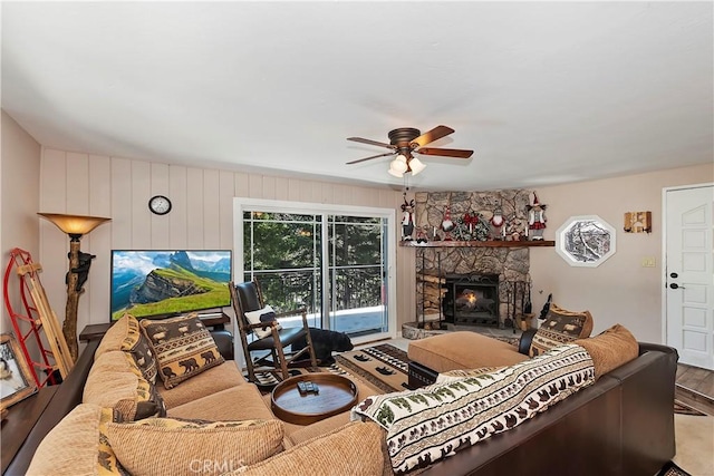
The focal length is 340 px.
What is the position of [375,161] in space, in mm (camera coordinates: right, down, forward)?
(192, -804, 3527)

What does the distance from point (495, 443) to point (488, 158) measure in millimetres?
2879

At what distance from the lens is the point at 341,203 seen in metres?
4.81

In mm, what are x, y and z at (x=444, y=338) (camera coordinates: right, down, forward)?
(823, 944, 3174)

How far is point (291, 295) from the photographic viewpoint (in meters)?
4.50

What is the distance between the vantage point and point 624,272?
438cm

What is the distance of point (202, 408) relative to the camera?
1.95 metres

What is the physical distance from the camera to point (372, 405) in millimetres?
1133

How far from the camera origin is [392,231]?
529cm

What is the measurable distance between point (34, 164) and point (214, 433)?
10.3ft

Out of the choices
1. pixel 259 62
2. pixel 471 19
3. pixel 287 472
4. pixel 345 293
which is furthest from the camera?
pixel 345 293

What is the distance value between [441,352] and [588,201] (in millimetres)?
3413

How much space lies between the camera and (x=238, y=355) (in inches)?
159

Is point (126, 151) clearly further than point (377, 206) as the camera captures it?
No

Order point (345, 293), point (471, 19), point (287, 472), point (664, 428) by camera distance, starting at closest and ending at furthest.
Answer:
1. point (287, 472)
2. point (471, 19)
3. point (664, 428)
4. point (345, 293)

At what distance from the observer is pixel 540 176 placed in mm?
4316

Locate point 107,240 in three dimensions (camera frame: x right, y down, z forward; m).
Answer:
(-2.45, 0.02, 3.32)

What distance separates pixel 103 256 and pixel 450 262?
4540 mm

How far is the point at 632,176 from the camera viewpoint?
4.25m

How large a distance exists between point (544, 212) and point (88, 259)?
225 inches

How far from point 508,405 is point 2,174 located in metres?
3.12

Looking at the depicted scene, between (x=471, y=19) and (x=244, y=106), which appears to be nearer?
(x=471, y=19)
